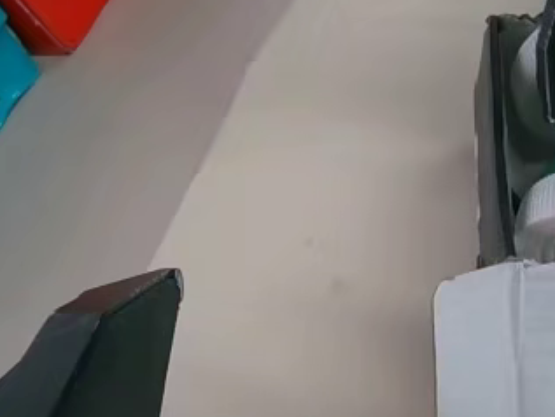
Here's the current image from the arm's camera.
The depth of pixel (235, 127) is 349 millimetres.
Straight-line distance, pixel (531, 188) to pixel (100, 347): 187 millimetres.
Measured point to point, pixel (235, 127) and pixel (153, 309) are 262 millimetres apart.
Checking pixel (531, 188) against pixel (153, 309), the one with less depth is pixel (153, 309).
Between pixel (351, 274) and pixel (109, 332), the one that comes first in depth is pixel (109, 332).
